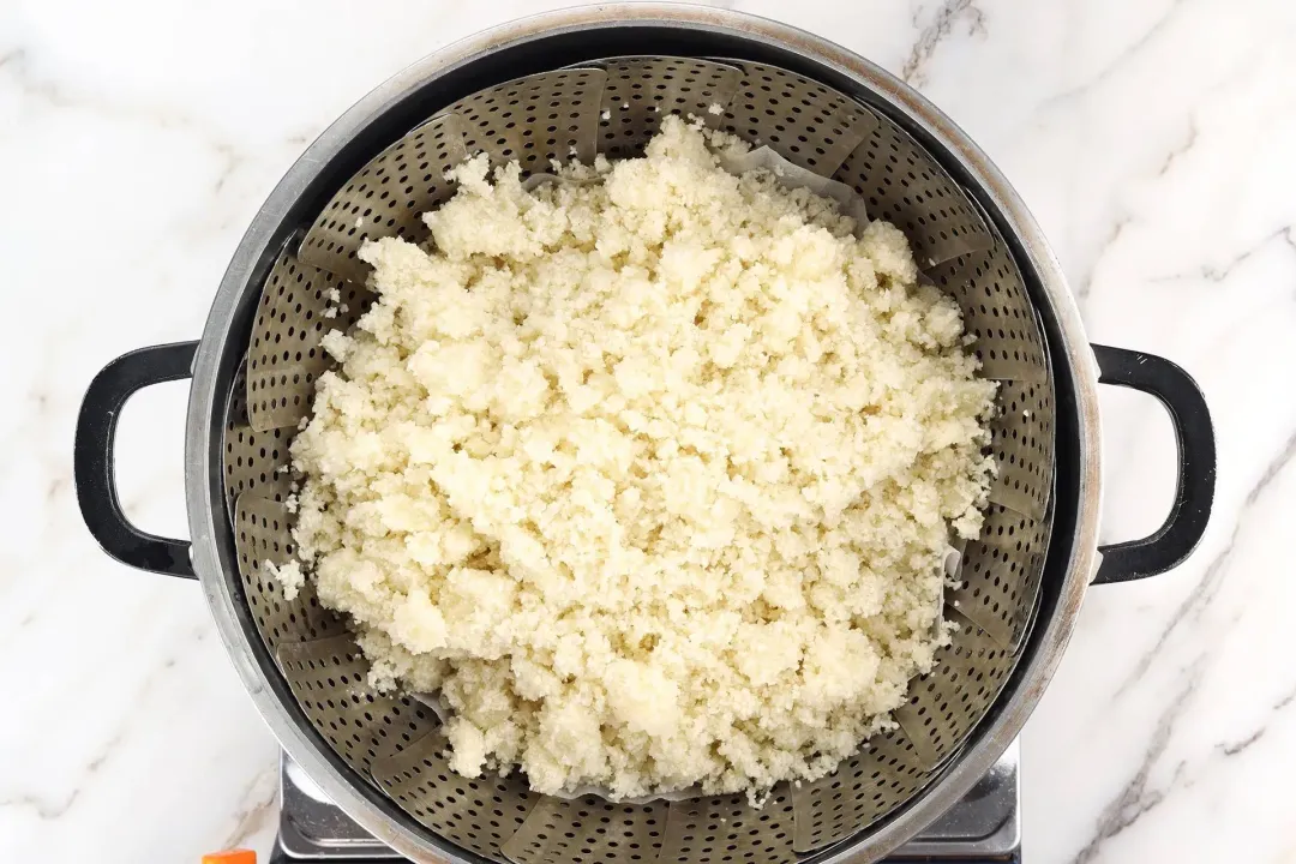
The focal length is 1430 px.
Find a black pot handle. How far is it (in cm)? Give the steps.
Position in the image: (1192, 463)
Endpoints: (1161, 358), (1165, 570)
Span in the image = sqrt((1165 - 1161)^2 + (570 - 358)^2) = 212 px
True span ≈ 6.7 cm
Distance from the camera = focal length * true span / span in the image = 1430 * 6.7 / 212 = 45.2 cm
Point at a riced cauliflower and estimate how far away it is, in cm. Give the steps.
Position in the image: (646, 474)
Endpoints: (298, 469), (988, 474)
Span in the image = sqrt((988 - 298)^2 + (474 - 469)^2) = 690 px
True span ≈ 22.7 cm
Distance from the camera = focal length * true span / span in the image = 1430 * 22.7 / 690 = 47.0 cm
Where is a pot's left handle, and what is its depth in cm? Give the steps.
Position in the image: (103, 467)
Endpoints: (123, 563), (130, 353)
Span in the image = sqrt((130 - 123)^2 + (563 - 353)^2) = 210 px
True span ≈ 6.6 cm
Distance from the camera = focal length * true span / span in the image = 1430 * 6.6 / 210 = 44.9 cm
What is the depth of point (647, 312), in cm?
46.8
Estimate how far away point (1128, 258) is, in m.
0.573
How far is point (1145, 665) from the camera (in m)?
0.572
